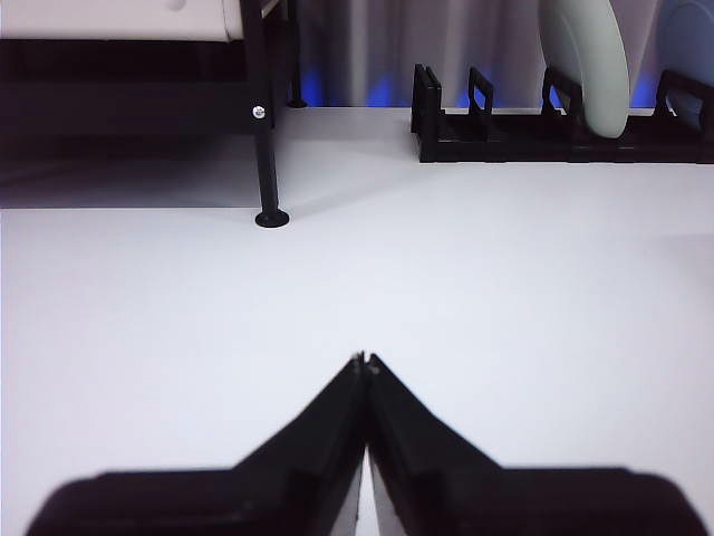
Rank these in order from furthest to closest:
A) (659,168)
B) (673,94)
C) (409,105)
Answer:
(409,105) > (673,94) > (659,168)

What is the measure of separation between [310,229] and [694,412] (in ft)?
0.95

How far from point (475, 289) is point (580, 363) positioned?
86 mm

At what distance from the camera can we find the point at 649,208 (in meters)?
0.47

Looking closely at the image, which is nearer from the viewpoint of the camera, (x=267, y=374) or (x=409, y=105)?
(x=267, y=374)

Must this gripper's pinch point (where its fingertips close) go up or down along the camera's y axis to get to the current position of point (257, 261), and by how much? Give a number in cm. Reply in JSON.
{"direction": "up", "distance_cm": 3.2}

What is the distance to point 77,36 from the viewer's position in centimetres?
34.7

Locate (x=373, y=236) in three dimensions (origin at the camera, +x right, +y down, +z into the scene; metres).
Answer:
(0.007, -0.027, 0.417)

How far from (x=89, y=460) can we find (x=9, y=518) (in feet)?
0.12

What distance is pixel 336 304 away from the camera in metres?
0.34

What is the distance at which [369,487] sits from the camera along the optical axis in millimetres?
228

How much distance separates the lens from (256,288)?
0.35 meters

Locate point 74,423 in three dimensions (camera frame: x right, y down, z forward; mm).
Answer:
(-145, 78, 255)

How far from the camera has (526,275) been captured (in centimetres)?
37.1

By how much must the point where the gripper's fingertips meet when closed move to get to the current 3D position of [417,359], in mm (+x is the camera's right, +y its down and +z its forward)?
(31, 26, 164)

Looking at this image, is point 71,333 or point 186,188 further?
point 186,188

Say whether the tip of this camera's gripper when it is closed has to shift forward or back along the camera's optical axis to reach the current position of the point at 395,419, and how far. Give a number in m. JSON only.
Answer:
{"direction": "back", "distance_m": 0.039}

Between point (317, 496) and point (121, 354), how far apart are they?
26.3 cm

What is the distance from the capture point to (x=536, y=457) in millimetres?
242

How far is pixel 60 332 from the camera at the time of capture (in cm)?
31.1

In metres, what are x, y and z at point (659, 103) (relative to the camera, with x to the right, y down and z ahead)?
(0.368, -0.207, 0.636)

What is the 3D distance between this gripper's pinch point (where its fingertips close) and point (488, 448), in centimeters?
14.1

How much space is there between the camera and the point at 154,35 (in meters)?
0.35

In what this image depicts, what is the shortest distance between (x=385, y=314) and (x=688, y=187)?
14.58 inches

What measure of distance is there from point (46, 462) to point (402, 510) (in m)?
0.23

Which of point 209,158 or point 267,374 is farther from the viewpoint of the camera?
point 209,158

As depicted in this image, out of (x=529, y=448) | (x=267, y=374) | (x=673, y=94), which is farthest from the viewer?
(x=673, y=94)
